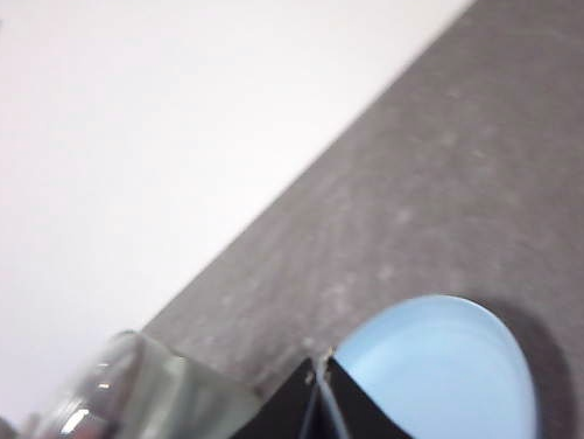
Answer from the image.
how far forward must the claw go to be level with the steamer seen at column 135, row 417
Roughly 15.3 cm
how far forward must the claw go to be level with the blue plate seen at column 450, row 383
Roughly 15.2 cm
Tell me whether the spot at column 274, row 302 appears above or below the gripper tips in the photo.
Above
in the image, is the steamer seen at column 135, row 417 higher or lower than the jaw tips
Lower
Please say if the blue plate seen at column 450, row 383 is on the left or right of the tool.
Right
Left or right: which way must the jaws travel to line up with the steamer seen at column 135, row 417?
Left
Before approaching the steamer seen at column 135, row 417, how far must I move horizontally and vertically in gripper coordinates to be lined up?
Left: 11.2 cm, down: 12.9 cm
